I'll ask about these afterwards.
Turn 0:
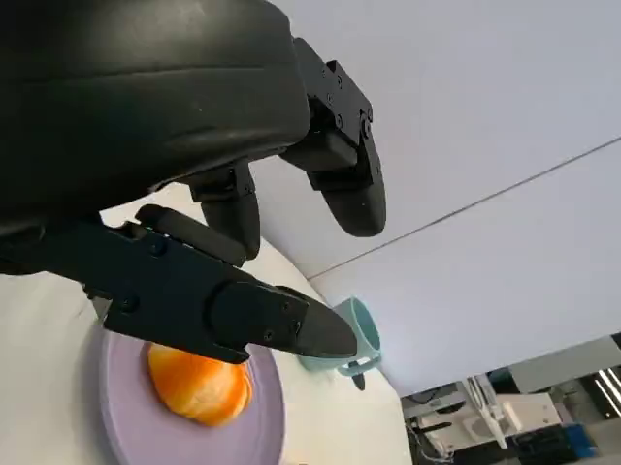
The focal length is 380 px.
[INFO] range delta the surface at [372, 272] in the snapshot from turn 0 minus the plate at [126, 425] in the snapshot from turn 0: 0.40 m
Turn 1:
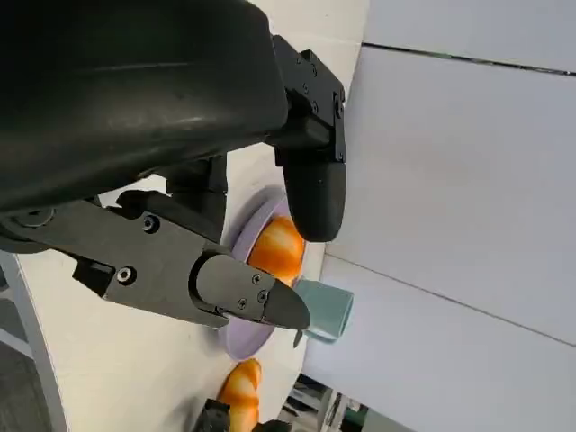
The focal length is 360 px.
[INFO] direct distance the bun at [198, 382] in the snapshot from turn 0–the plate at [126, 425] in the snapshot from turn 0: 0.05 m
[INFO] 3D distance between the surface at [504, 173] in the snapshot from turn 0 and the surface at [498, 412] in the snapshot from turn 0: 1.45 m
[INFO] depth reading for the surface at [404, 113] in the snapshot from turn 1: 0.58 m
